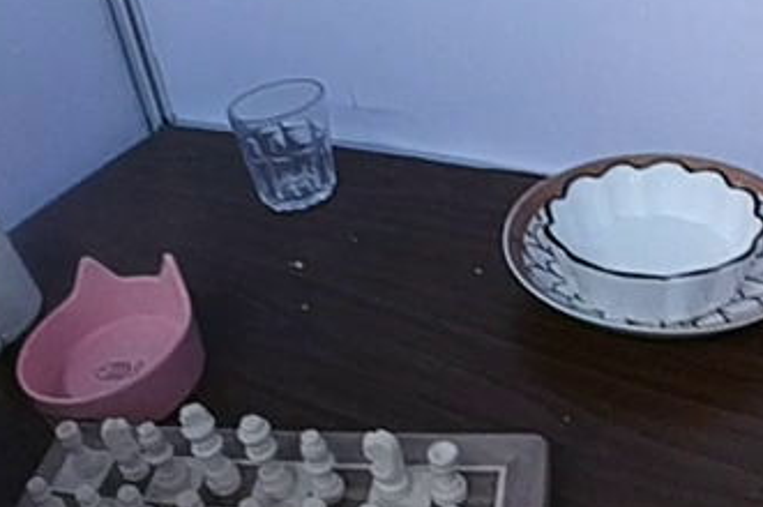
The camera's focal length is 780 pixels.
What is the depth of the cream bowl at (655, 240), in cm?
49.6
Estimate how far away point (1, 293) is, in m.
0.542
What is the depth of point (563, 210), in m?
0.503
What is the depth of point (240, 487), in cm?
38.4
